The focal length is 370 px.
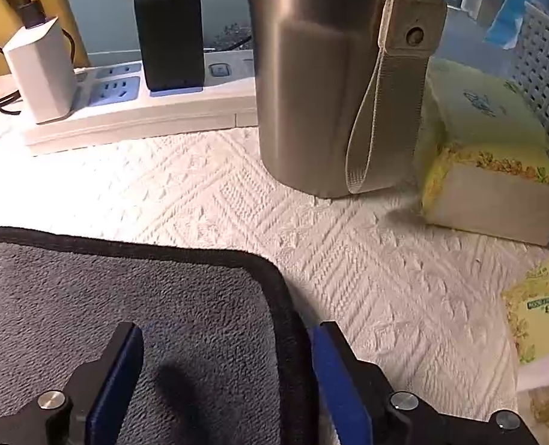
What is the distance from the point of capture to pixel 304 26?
133mm

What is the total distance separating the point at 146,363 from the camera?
0.129 m

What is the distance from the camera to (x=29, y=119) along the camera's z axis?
0.199 meters

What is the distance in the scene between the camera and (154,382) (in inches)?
4.90

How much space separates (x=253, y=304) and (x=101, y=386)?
8.2 centimetres

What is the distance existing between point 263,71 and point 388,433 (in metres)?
0.157

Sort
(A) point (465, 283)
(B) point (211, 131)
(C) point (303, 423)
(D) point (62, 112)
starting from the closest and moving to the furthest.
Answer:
(C) point (303, 423) < (A) point (465, 283) < (D) point (62, 112) < (B) point (211, 131)

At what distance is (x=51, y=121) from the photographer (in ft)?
0.655

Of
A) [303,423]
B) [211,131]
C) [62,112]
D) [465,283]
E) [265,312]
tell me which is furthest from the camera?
[211,131]

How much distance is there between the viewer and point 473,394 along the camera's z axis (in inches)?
5.39

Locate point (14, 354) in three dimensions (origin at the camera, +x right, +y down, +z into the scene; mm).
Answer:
(-109, 57, 122)

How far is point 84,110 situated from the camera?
0.207 m

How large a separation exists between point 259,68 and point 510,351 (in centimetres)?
18.8

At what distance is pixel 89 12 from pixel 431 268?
182.0 centimetres

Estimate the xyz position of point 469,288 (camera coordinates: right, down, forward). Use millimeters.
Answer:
(103, 34, 173)

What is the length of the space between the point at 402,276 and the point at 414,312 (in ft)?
0.067

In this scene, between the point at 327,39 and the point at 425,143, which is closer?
the point at 327,39

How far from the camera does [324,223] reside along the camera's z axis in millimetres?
194

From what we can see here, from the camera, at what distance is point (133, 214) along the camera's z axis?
18.8cm

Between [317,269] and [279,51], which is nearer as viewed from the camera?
[279,51]

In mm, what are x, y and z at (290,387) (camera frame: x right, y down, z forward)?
(7, 61, 129)

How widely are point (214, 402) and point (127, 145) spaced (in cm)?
17.0

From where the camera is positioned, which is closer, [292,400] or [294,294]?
[292,400]
